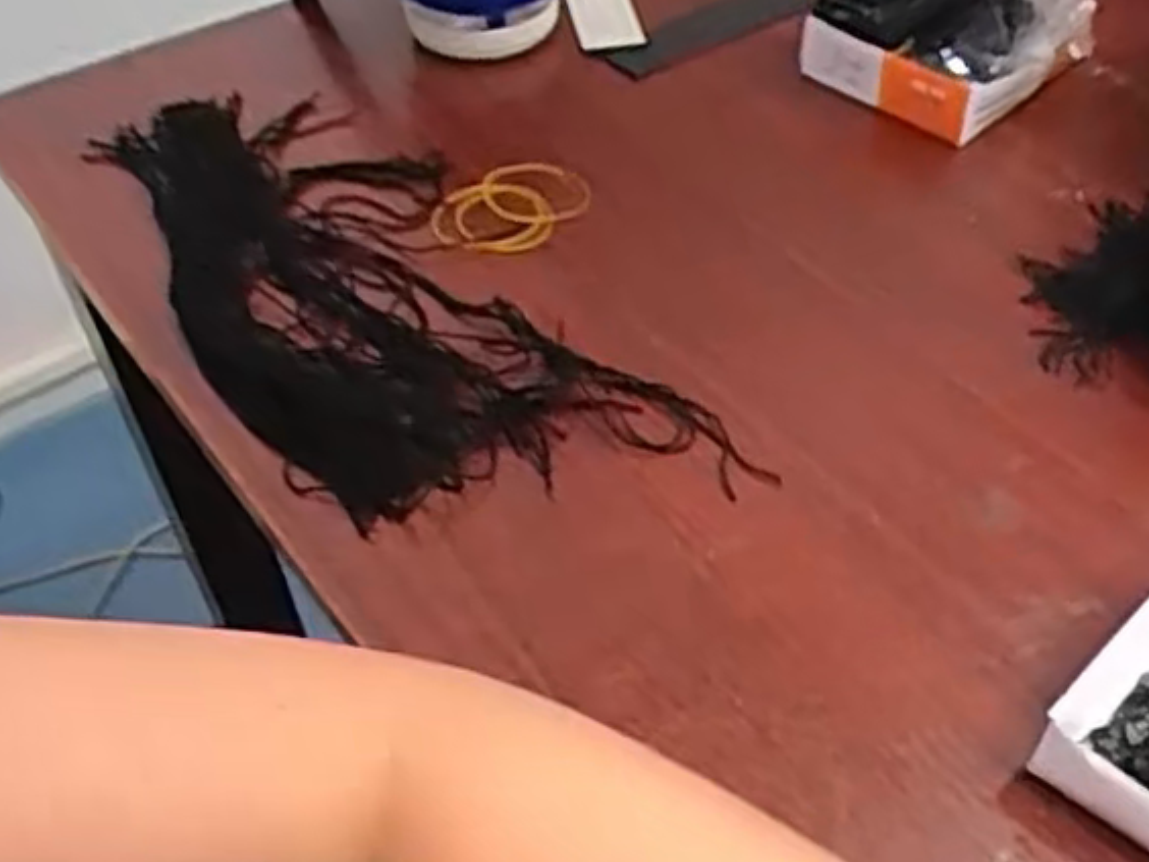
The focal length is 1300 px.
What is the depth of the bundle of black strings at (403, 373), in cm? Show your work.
Edge pixels: (88, 144), (775, 481)
Actual span ~ 30.9 cm
Span in pixels = sqrt((775 - 88)**2 + (481 - 144)**2) = 765 px
Distance = focal length * actual span / span in pixels = 1300 * 30.9 / 765 = 52.5 cm
